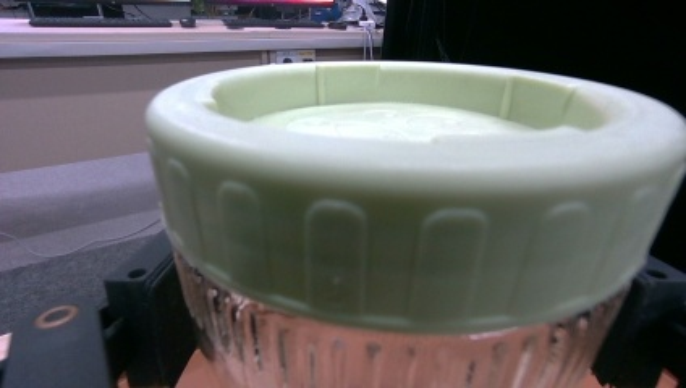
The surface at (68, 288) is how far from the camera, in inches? 44.7 inches
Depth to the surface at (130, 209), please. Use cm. 151.7 centimetres
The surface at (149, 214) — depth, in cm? 150.6 centimetres
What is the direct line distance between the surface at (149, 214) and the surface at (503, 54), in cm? 149.3 centimetres
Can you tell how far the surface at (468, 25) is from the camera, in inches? 45.8 inches
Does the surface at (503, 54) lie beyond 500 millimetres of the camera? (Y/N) Y
